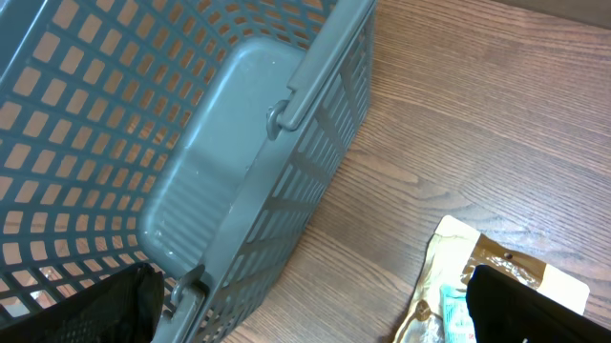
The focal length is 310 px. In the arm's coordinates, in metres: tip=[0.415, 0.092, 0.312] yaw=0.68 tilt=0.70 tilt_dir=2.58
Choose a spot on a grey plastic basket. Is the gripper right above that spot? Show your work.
Grey plastic basket: pixel (185, 104)
Where the gripper would land: (369, 246)
Offset right in the image ≈ -0.247 m
Offset up in the image ≈ 0.194 m
Image right, in the arm's axes = (cos(yaw), sin(yaw)) = (cos(0.68), sin(0.68)) = (0.778, 0.629)
Image up, in the arm's axes = (-sin(yaw), cos(yaw)) = (-0.629, 0.778)
Move = offset right · image right + offset up · image up = -0.247 · (0.778, 0.629) + 0.194 · (-0.629, 0.778) = (-0.314, -0.004) m
Target = tip + move = (0.415, 0.092) + (-0.314, -0.004) = (0.101, 0.088) m
Distance to move = √((-0.314)² + (-0.004)²) = 0.314 m
Lined up (within 0.02 m)? 0.314 ≥ 0.02, so no
